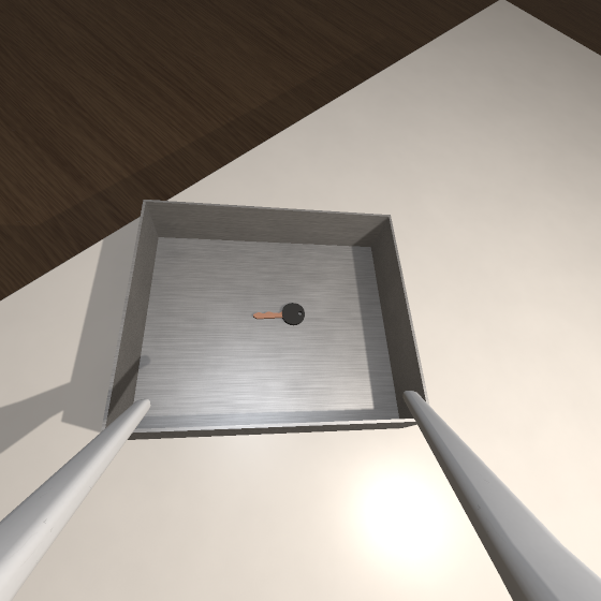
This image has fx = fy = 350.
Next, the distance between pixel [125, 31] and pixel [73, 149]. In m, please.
Roughly 0.737 m in a straight line.
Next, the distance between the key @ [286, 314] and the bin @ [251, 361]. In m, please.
Roughly 0.054 m in a straight line.
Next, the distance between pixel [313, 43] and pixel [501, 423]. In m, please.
Roughly 1.972 m in a straight line.
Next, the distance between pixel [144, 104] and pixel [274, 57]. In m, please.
Roughly 0.666 m in a straight line.
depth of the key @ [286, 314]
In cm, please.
The key @ [286, 314] sits about 32.7 cm away.
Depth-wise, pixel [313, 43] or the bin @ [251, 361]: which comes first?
The bin @ [251, 361], it seems.
